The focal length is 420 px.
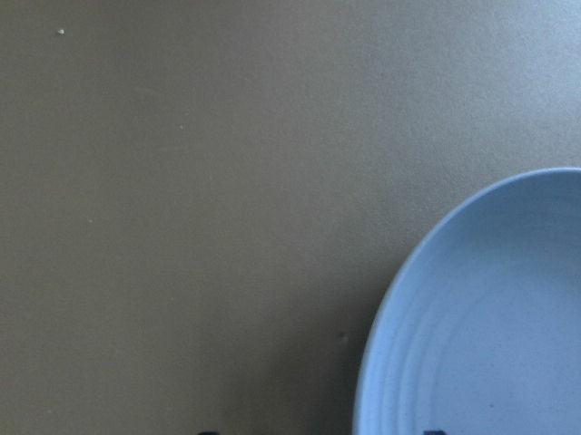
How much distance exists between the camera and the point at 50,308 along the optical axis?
0.156 meters

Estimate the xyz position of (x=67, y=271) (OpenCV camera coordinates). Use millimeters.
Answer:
(-84, 20, 160)

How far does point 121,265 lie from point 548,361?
0.635ft

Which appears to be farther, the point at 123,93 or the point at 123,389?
the point at 123,93

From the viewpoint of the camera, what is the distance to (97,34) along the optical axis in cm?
18.2

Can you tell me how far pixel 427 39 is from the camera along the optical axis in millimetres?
222

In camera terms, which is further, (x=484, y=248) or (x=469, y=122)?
(x=469, y=122)

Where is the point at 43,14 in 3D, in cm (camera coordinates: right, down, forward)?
(-10.5, -8.7, 17.8)

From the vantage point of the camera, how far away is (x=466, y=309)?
0.190 metres

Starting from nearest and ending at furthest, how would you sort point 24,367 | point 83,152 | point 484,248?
point 24,367 → point 83,152 → point 484,248

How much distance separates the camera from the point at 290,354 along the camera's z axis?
0.172m

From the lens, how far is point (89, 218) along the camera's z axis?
0.165 meters

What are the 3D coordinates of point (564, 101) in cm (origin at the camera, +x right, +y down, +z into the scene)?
(15.3, -6.7, 23.5)

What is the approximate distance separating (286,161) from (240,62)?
0.052 m

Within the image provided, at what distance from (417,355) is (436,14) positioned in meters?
0.177

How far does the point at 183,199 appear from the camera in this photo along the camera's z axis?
0.576ft

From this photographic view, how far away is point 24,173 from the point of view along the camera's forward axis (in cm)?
16.4

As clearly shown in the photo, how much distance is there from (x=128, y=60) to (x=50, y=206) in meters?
0.071

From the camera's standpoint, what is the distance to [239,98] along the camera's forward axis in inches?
7.51

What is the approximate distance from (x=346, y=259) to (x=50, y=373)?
122mm

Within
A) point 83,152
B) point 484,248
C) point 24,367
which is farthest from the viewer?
point 484,248

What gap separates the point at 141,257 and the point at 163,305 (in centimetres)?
2.1
